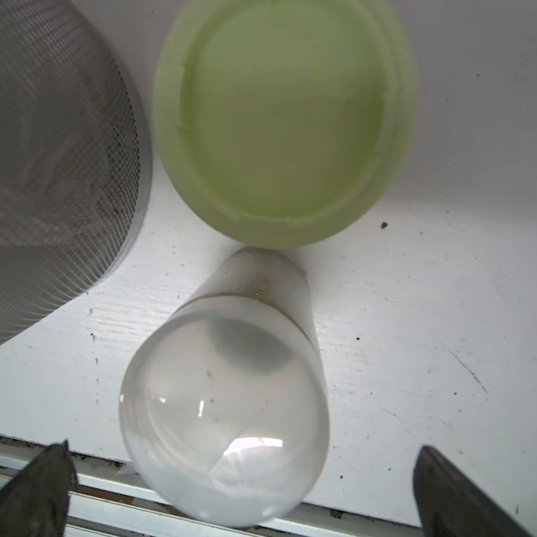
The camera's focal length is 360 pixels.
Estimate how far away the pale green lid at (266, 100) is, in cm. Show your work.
Physical size ≈ 7.9 cm
Opposite edges: (152, 100), (415, 100)
Size in pixels = 415 − 152 = 263 px
Depth = focal length × physical size / size in pixels = 360 × 7.9 / 263 = 10.8 cm
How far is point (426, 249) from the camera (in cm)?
21.4
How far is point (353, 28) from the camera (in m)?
0.105
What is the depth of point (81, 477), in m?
0.274
